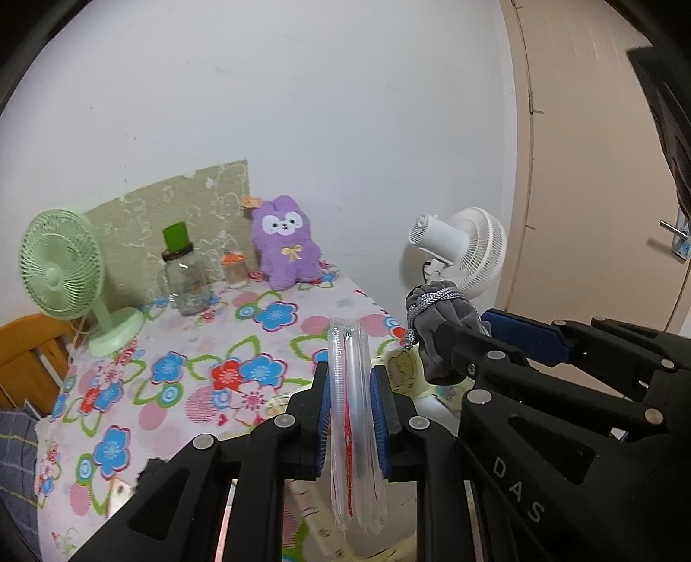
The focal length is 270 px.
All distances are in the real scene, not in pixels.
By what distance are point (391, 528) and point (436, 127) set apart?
37.23 inches

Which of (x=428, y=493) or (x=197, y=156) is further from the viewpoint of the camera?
(x=197, y=156)

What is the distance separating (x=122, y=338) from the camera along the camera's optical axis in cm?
40.5

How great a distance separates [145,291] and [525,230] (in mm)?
1362

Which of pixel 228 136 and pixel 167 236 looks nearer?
pixel 167 236

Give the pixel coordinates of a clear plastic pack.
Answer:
(352, 432)

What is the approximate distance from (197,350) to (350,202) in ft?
1.746

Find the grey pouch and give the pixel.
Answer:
[441, 320]

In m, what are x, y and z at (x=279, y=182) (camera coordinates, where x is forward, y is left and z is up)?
(0.584, 0.166, 0.289)

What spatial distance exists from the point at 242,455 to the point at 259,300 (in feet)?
1.590

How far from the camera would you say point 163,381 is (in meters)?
0.330

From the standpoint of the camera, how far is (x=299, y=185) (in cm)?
61.0

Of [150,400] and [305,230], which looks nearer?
[150,400]

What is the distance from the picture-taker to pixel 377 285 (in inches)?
34.04

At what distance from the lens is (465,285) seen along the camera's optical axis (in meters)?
0.663

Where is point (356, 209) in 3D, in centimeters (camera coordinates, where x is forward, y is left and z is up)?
(71.1, -2.3, 25.7)

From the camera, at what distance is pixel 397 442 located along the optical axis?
6.9 centimetres

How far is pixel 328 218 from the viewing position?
0.685 m

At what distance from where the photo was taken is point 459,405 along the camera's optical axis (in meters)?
0.254
